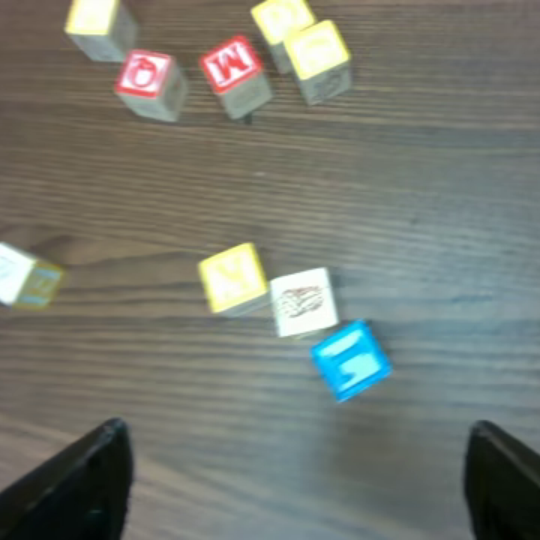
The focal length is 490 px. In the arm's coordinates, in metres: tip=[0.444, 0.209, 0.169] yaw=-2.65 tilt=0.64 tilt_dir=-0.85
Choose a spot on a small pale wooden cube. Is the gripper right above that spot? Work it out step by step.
Small pale wooden cube: pixel (15, 278)
Where the gripper would land: (346, 399)
Offset right in the image ≈ -0.190 m
Offset up in the image ≈ 0.063 m
Image right, in the arm's axes = (cos(yaw), sin(yaw)) = (cos(-2.65), sin(-2.65)) = (-0.882, -0.472)
Image up, in the arm's axes = (-sin(yaw), cos(yaw)) = (0.472, -0.882)
Move = offset right × image right + offset up × image up = -0.190 × (-0.882, -0.472) + 0.063 × (0.472, -0.882) = (0.197, 0.034) m
Goal = tip + move = (0.444, 0.209) + (0.197, 0.034) = (0.641, 0.243) m
Distance to move = √(0.197² + 0.034²) = 0.200 m
Lined up (within 0.02 m)? 0.200 ≥ 0.02, so no
